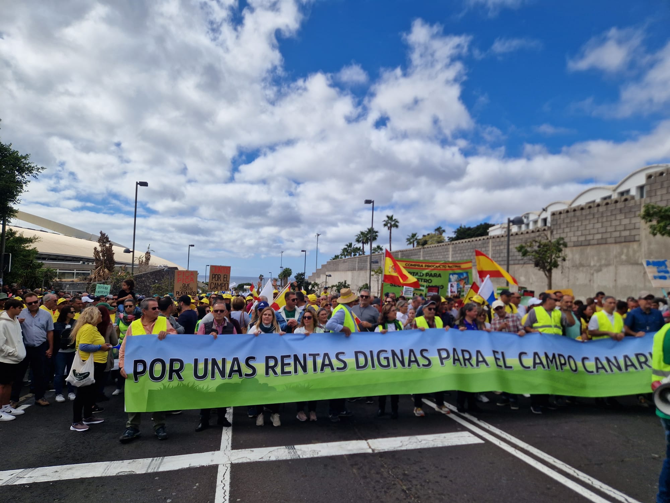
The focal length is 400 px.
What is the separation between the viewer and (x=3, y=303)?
6082 millimetres

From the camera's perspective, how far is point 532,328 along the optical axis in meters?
6.52

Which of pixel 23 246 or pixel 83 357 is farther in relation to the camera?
pixel 23 246

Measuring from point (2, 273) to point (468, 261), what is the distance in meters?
17.5

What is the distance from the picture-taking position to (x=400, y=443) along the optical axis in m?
4.80

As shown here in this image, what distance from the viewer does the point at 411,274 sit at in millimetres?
12617

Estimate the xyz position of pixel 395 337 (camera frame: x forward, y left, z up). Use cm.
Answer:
(591, -90, -128)

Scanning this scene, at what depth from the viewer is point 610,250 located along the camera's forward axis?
23.2 m

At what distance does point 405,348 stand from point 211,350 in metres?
2.75

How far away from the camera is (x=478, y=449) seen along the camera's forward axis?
181 inches

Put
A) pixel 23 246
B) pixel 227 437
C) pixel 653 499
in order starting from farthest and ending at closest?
pixel 23 246, pixel 227 437, pixel 653 499

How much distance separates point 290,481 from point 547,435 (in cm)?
338

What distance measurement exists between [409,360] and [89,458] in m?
4.09

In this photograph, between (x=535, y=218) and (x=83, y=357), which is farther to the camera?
(x=535, y=218)

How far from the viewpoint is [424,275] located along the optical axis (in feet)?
42.0

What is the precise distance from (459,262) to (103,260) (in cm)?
2936

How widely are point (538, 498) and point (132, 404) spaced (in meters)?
4.57

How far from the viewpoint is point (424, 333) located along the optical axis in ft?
19.6

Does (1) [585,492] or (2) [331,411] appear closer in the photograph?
(1) [585,492]

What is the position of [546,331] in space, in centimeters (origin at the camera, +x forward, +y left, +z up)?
(646, -345, -130)

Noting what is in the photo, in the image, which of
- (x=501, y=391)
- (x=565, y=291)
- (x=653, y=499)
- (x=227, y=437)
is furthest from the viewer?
(x=565, y=291)

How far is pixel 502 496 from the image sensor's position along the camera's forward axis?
359 centimetres

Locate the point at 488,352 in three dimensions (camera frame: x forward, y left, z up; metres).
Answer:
(5.96, -2.30, -1.52)
